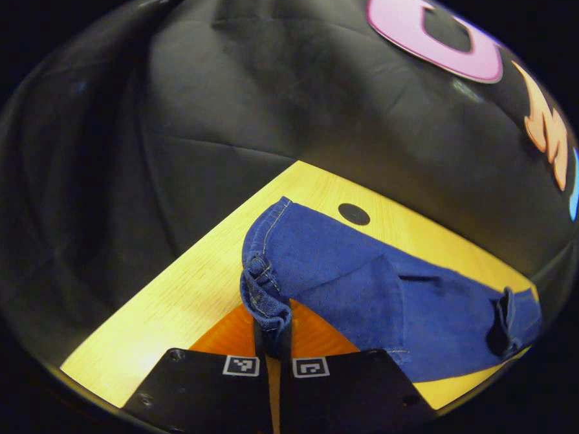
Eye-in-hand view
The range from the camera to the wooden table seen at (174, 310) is 14.1 cm.
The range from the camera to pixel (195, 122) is 38.1 cm.
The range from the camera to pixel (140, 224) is 45.0 cm.
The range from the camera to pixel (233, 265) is 19.1 cm.
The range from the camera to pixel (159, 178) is 45.6 cm.
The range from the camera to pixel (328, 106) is 32.7 cm.
